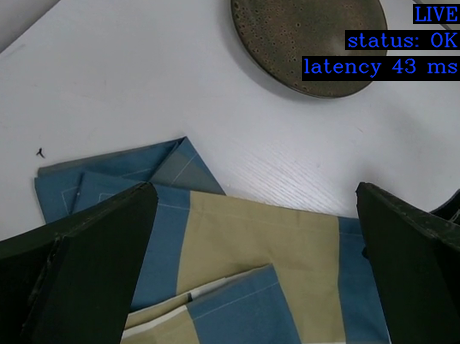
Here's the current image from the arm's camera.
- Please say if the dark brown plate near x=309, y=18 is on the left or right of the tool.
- Right
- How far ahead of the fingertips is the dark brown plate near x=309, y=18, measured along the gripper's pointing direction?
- About 14.6 inches
